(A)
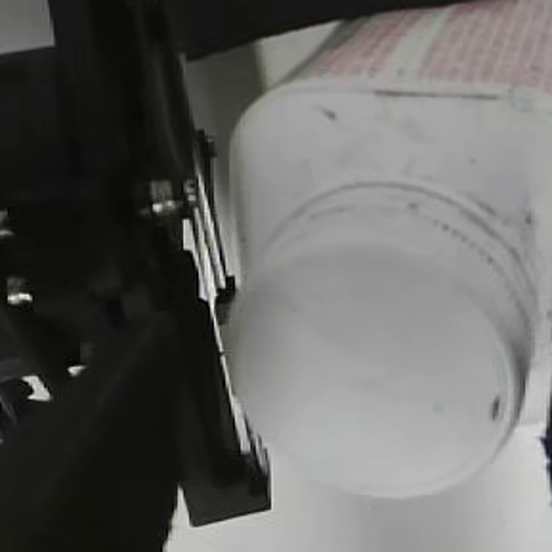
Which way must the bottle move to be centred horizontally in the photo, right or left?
left
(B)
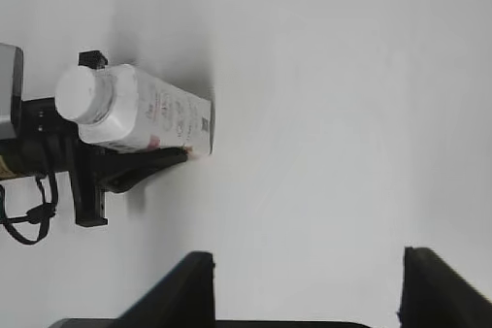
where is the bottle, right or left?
left
